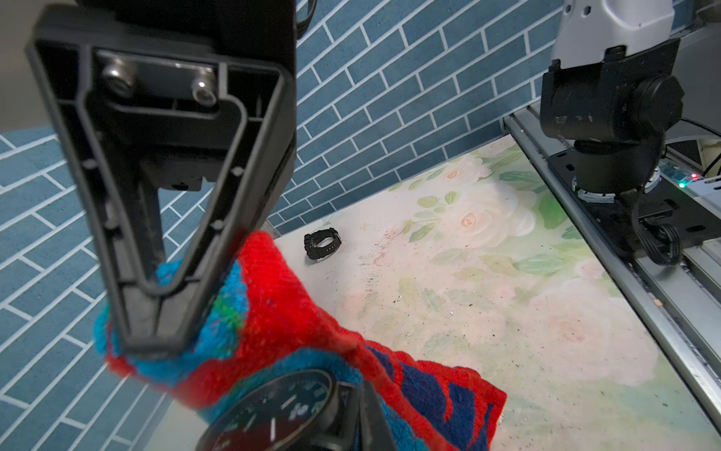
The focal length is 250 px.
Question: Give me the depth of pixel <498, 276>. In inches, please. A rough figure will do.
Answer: 12

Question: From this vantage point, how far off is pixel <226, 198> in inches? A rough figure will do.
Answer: 3

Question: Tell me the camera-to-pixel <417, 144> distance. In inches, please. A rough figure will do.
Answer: 23

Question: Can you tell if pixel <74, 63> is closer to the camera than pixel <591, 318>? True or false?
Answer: True

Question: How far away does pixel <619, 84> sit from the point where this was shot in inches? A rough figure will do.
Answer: 8

